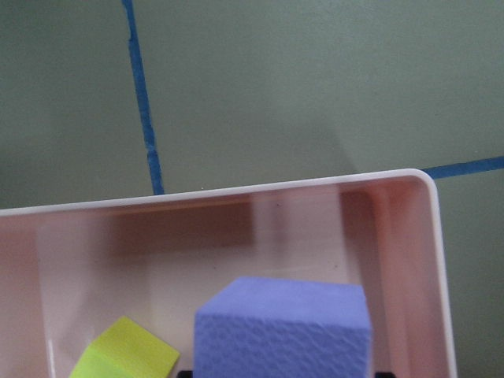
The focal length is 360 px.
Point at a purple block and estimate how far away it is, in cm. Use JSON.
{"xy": [264, 327], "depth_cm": 12.6}
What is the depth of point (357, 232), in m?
0.31
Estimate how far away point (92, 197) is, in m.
0.33
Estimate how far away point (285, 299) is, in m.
0.14
